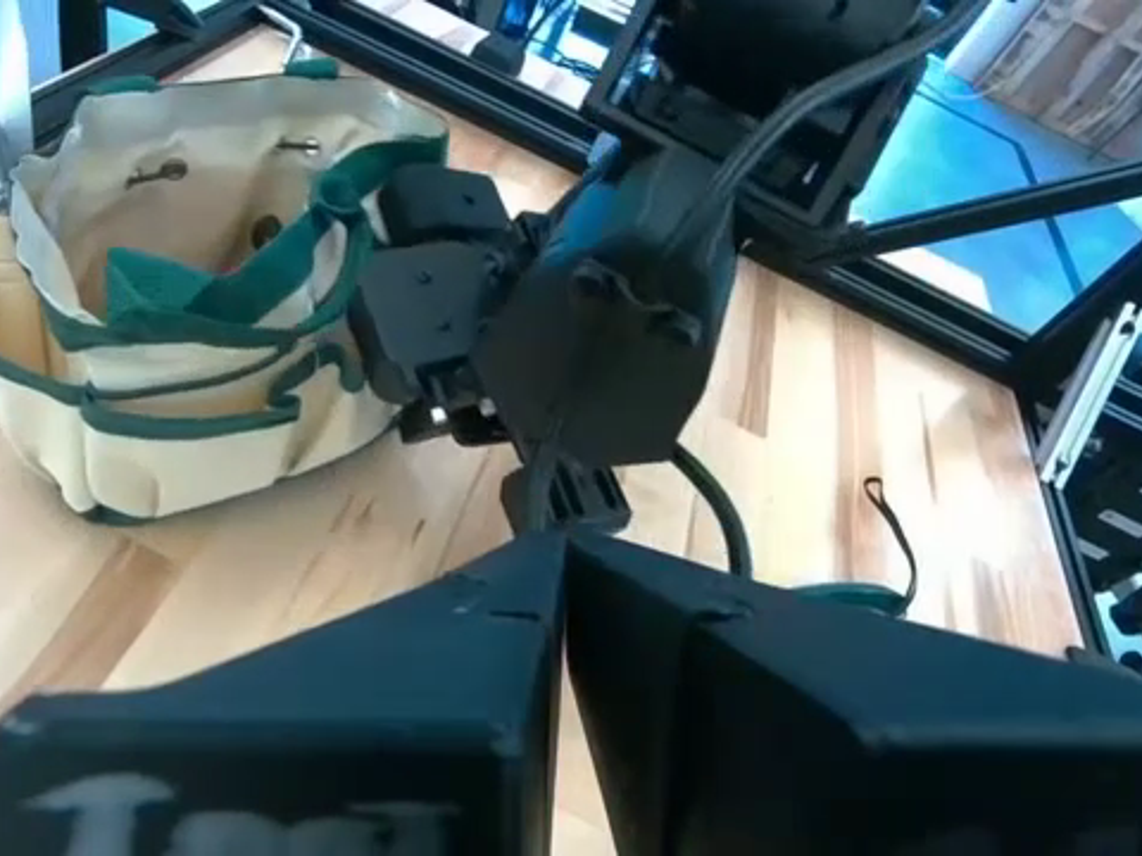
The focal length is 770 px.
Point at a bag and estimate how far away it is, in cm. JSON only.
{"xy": [162, 384], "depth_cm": 26.7}
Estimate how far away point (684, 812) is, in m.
0.065
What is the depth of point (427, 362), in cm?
26.6
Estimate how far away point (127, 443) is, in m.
0.275
